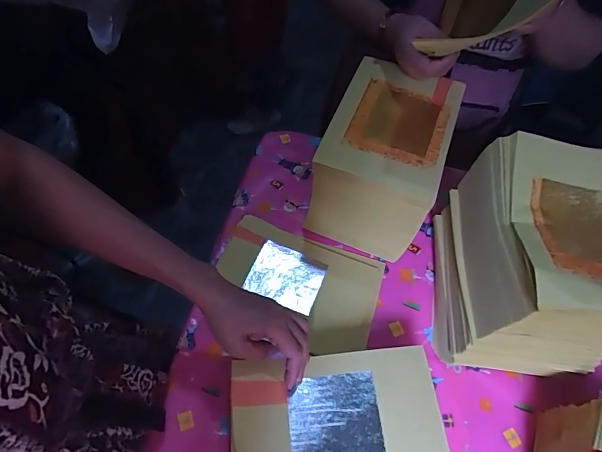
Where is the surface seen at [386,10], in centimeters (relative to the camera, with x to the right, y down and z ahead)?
(12.5, -31.4, 58.8)

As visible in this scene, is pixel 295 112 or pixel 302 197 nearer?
pixel 302 197

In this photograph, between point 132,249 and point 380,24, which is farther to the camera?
point 380,24

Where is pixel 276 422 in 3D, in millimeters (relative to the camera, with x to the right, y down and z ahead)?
(-26, 215, 441)

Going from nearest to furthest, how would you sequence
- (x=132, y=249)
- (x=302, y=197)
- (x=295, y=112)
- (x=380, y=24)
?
(x=132, y=249), (x=380, y=24), (x=302, y=197), (x=295, y=112)

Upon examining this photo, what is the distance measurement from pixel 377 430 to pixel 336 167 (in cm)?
30.8

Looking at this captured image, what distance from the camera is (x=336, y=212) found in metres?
0.578

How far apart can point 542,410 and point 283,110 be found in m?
1.748

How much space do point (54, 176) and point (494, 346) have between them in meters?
0.509

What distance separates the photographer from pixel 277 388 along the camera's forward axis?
45.9cm

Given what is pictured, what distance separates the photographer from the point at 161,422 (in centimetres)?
48.3

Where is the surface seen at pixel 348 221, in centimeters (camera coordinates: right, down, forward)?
(6.9, -0.6, 58.6)

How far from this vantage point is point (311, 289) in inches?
24.19

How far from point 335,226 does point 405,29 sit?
295mm

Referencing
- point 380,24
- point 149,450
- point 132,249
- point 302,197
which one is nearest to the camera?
point 132,249

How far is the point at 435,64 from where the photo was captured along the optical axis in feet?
1.722

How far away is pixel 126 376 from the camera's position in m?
0.436

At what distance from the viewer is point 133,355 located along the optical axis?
45.7cm

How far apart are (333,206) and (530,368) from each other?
0.334m

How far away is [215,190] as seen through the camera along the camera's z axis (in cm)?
157.8

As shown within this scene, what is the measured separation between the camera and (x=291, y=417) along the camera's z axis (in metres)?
0.446

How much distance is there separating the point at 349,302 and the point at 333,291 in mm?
30

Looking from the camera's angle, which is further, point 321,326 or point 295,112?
point 295,112
